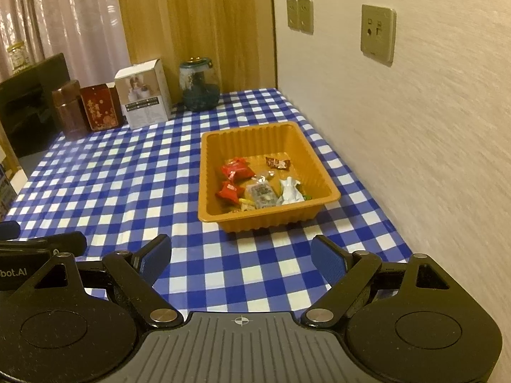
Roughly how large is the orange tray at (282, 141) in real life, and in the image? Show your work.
True span ~ 21.3 cm
Opposite edges: (199, 185), (323, 167)
Apparent span = sqrt((323 - 199)**2 + (185 - 167)**2) = 125 px
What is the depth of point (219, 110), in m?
0.833
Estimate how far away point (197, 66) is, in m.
0.753
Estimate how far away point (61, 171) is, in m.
0.646
